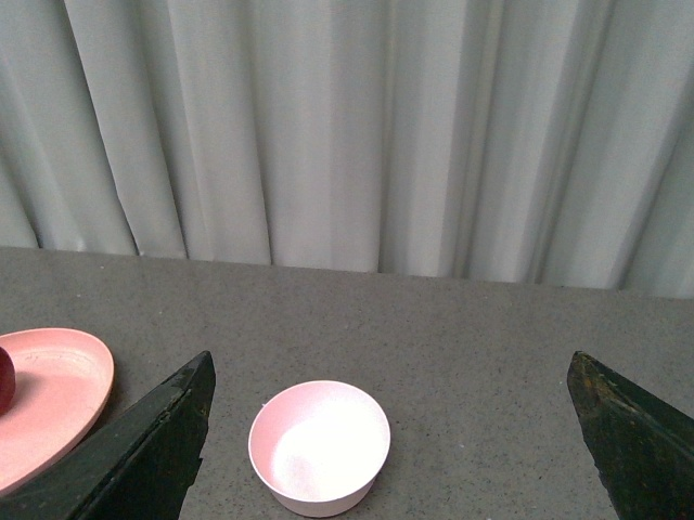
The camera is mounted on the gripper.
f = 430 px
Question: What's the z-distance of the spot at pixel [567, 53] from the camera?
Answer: Close to 0.509 meters.

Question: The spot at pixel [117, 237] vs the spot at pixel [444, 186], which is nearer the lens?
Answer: Should be the spot at pixel [444, 186].

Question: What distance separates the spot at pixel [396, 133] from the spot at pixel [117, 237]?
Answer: I'd say 0.478 meters.

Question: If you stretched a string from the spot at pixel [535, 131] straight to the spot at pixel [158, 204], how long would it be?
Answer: About 0.547 meters apart.

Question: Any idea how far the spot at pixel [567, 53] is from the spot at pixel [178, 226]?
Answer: Somewhere around 0.596 meters.

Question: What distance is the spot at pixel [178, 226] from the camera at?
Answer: Around 0.693 meters.

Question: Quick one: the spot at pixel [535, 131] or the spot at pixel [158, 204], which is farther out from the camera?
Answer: The spot at pixel [158, 204] lies farther out.

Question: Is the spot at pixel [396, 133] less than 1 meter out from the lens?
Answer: Yep

